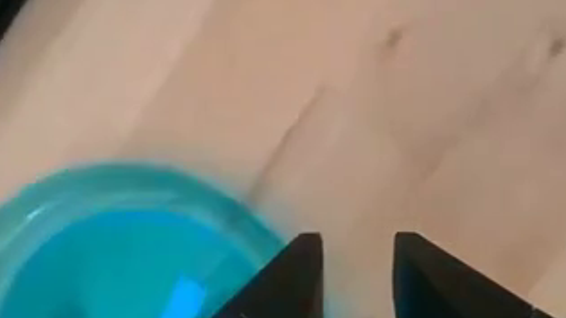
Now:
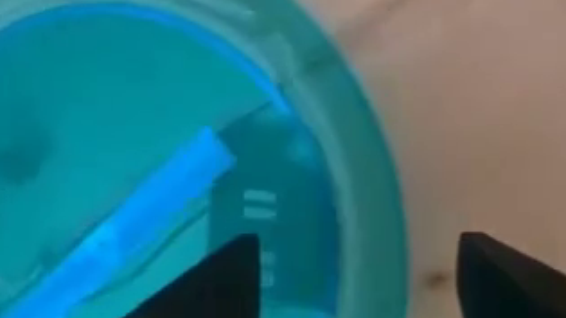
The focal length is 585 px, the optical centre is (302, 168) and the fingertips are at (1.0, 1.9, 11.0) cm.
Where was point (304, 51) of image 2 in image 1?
[224, 213]
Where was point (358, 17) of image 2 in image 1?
[252, 182]
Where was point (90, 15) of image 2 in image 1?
[87, 228]
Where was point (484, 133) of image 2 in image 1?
[356, 227]
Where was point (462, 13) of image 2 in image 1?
[316, 156]
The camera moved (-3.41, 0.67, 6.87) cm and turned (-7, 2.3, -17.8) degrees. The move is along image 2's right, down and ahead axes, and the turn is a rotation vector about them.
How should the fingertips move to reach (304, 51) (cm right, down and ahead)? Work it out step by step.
In image 1: (224, 213)
Lens distortion: small
Corrected for the turn = (224, 213) rotated by (7, -2.3, 17.8) degrees = (201, 113)
Disparity in x = 201 - 304 = -103 px
Pixels from centre = 201 - 302 = -101 px
Depth = (focal length * move right - pixels from centre * move ahead) / disparity = (585 * (-3.41) - (-101) * 6.87) / (-103) = (-1994.85 - (-693.87)) / (-103) = -1300.98 / (-103) = 12.6 cm
Right of the camera = (x - centre x) * depth / focal length = (304 - 302) * 12.6 / 585 = 0.0 cm
Down from the camera = (y - centre y) * depth / focal length = (51 - 168) * 12.6 / 585 = -2.5 cm
From the fingertips = (right, down, depth) - fingertips = (0.0, -2.5, 12.6) - (1.0, 1.9, 11.0) = (-1.0, -4.4, 1.6) cm
Between the fingers? no
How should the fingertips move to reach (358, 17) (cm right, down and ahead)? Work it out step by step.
In image 1: (252, 182)
Lens distortion: small
Corrected for the turn = (252, 182) rotated by (7, -2.3, 17.8) degrees = (237, 92)
Disparity in x = 237 - 358 = -121 px
Pixels from centre = 237 - 302 = -65 px
Depth = (focal length * move right - pixels from centre * move ahead) / disparity = (585 * (-3.41) - (-65) * 6.87) / (-121) = (-1994.85 - (-446.55)) / (-121) = -1548.3 / (-121) = 12.8 cm
Right of the camera = (x - centre x) * depth / focal length = (358 - 302) * 12.8 / 585 = 1.2 cm
Down from the camera = (y - centre y) * depth / focal length = (17 - 168) * 12.8 / 585 = -3.3 cm
From the fingertips = (right, down, depth) - fingertips = (1.2, -3.3, 12.8) - (1.0, 1.9, 11.0) = (0.2, -5.2, 1.8) cm
Between the fingers? no
